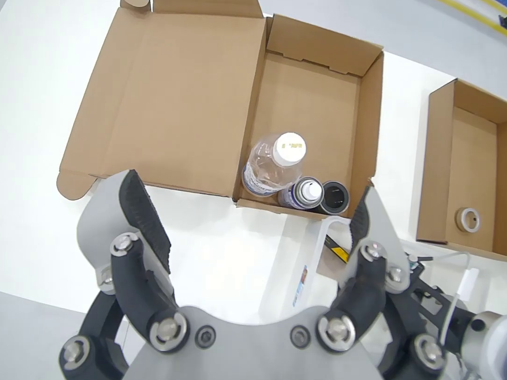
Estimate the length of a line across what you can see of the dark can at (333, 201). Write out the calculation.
Actual size ~ 5.1 cm
Edge pixels: (330, 215), (338, 182)
Apparent size = sqrt((338 - 330)**2 + (215 - 182)**2) = 34 px
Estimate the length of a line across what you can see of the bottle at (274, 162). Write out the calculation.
Actual size ~ 6.5 cm
Edge pixels: (250, 153), (301, 174)
Apparent size = sqrt((301 - 250)**2 + (174 - 153)**2) = 55 px
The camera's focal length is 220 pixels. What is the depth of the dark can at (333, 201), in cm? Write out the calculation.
Depth = focal length * actual size / apparent size = 220 * 5.1 / 34 = 33.0 cm
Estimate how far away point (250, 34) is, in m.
0.36
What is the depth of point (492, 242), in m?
0.45
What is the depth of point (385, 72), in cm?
46.7
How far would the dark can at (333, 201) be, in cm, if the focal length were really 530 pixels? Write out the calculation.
Depth = focal length * actual size / apparent size = 530 * 5.1 / 34 = 79.5 cm
